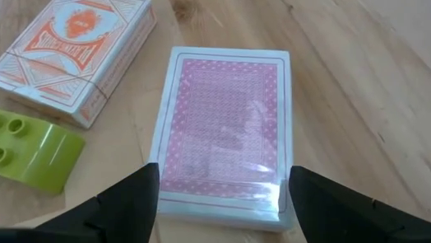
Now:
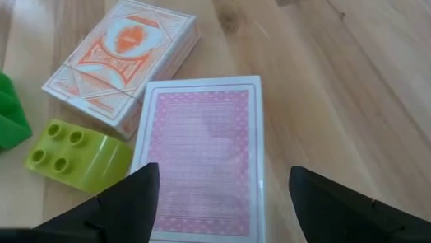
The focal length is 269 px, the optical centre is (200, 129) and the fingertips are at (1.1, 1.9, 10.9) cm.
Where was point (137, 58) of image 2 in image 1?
[92, 43]
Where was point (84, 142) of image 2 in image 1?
[25, 130]
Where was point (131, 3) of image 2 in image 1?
out of view
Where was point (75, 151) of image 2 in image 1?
[14, 140]
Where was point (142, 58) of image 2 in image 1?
[97, 42]
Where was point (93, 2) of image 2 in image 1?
out of view
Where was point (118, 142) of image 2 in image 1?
[66, 130]
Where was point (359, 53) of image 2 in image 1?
[306, 43]
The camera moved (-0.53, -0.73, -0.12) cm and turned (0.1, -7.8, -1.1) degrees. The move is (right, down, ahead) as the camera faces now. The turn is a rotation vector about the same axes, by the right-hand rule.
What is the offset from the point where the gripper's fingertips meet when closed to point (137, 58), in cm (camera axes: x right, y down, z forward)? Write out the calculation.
Match in image 1: (92, 43)
Lens distortion: small
Without the rotation = (92, 43) rotated by (-0.1, 7.8, 1.1) degrees = (134, 46)
Shift in y = 46 - 58 = -12 px
Pixels from centre = 46 - 129 = -83 px
Depth = (focal length * move down - pixels from centre * move ahead) / shift = (269 * (-0.73) - (-83) * (-0.12)) / (-12) = (-196.37 - 9.96) / (-12) = -206.33 / (-12) = 17.2 cm
Right of the camera = (x - centre x) * depth / focal length = (137 - 200) * 17.2 / 269 = -4.0 cm
Down from the camera = (y - centre y) * depth / focal length = (58 - 129) * 17.2 / 269 = -4.5 cm
From the fingertips = (right, down, depth) - fingertips = (-4.0, -4.5, 17.2) - (1.1, 1.9, 10.9) = (-5.1, -6.4, 6.3) cm
Between the fingers? no
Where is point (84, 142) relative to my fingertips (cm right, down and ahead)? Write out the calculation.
Match in image 1: (25, 130)
Lens distortion: small
Without the rotation = (25, 130) rotated by (-0.1, 7.8, 1.1) degrees = (73, 128)
Shift in y = 128 - 142 = -14 px
Pixels from centre = 128 - 129 = -1 px
Depth = (focal length * move down - pixels from centre * move ahead) / shift = (269 * (-0.73) - (-1) * (-0.12)) / (-14) = (-196.37 - 0.12) / (-14) = -196.49 / (-14) = 14.0 cm
Right of the camera = (x - centre x) * depth / focal length = (84 - 200) * 14.0 / 269 = -6.0 cm
Down from the camera = (y - centre y) * depth / focal length = (142 - 129) * 14.0 / 269 = 0.7 cm
From the fingertips = (right, down, depth) - fingertips = (-6.0, 0.7, 14.0) - (1.1, 1.9, 10.9) = (-7.1, -1.2, 3.1) cm
Between the fingers? no
